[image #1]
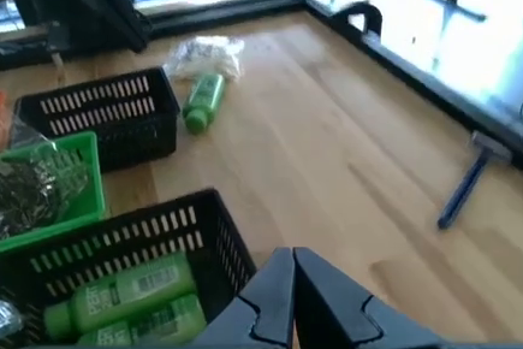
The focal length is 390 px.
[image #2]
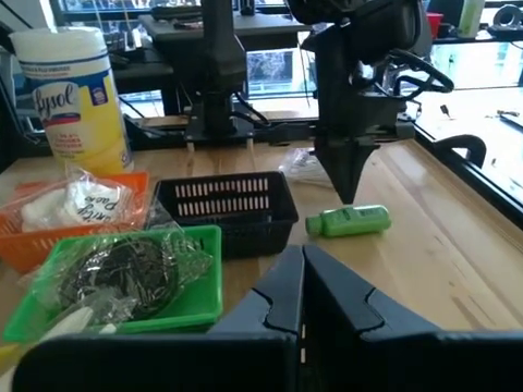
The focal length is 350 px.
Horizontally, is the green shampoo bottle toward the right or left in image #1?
Left.
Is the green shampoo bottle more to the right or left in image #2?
Right.
